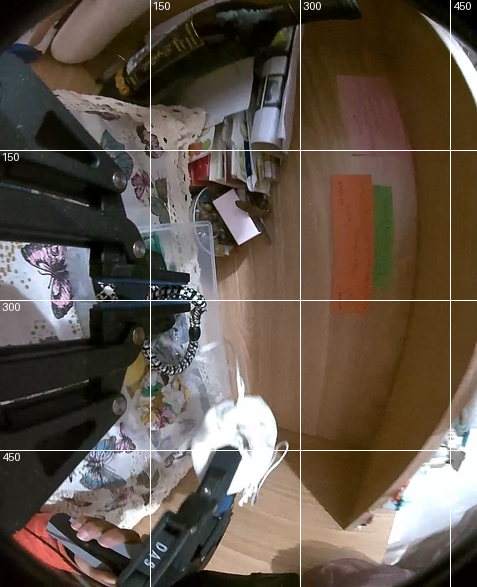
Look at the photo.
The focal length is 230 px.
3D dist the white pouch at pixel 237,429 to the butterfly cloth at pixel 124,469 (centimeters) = 23.8
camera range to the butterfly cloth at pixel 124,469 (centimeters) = 21.5
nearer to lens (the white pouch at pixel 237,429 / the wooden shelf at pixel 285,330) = white pouch
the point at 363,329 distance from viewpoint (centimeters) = 31.5
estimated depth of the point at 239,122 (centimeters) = 19.2
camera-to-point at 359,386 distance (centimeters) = 34.2
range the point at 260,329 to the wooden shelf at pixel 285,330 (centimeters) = 5.0
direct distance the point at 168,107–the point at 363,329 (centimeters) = 42.2
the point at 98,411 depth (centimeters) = 5.4
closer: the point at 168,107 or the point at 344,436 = point at 168,107
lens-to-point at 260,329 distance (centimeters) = 41.7
